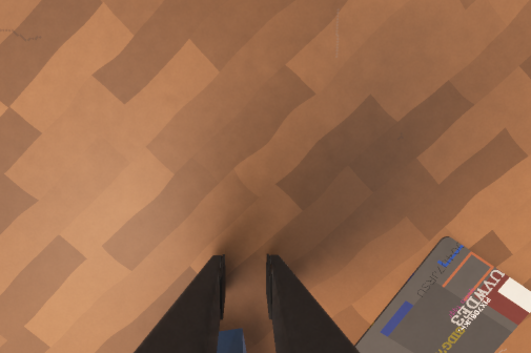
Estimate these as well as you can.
**What move do the gripper fingers need, in their own frame, to reach the card at (444,324)?**
right 9cm, down 2cm, forward 0cm

